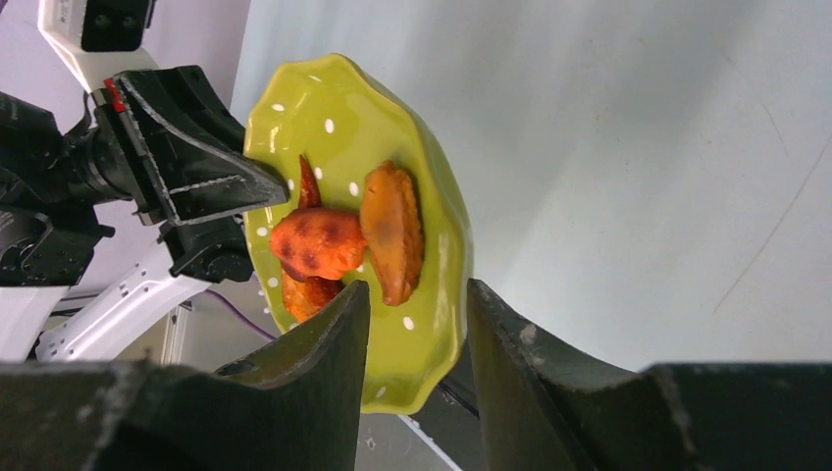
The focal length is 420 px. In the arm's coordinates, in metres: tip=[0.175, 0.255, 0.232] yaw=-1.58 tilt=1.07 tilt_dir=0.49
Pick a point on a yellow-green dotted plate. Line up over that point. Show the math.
Yellow-green dotted plate: at (328, 117)
Where the gripper would land: (608, 258)
Offset right in the image ≈ -0.087 m
Offset up in the image ≈ 0.080 m
Image right, in the arm's axes = (cos(yaw), sin(yaw)) = (cos(-1.58), sin(-1.58)) = (-0.009, -1.000)
Image up, in the arm's axes = (-sin(yaw), cos(yaw)) = (1.000, -0.009)
Move = offset right * image right + offset up * image up = -0.087 * (-0.009, -1.000) + 0.080 * (1.000, -0.009) = (0.081, 0.086) m
Goal = tip + move = (0.175, 0.255) + (0.081, 0.086) = (0.256, 0.341) m
Length of the move = sqrt(0.081^2 + 0.086^2) = 0.118 m
Already lined up (within 0.02 m)? 0.118 >= 0.02, so no
